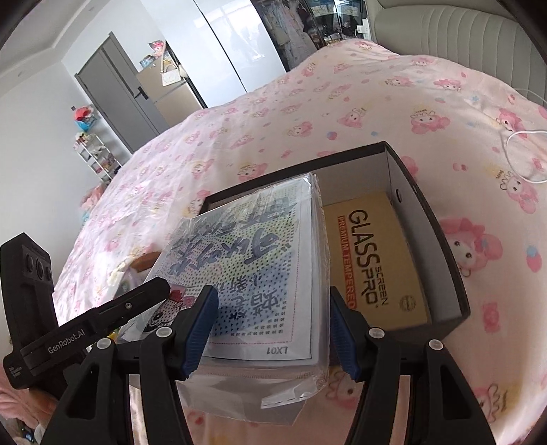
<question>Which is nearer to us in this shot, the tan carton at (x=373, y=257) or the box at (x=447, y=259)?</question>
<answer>the box</answer>
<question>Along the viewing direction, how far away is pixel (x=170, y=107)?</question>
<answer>181.4 cm</answer>
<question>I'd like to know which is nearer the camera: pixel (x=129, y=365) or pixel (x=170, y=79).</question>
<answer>pixel (x=129, y=365)</answer>
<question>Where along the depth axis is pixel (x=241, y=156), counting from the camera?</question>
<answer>61.2 cm</answer>
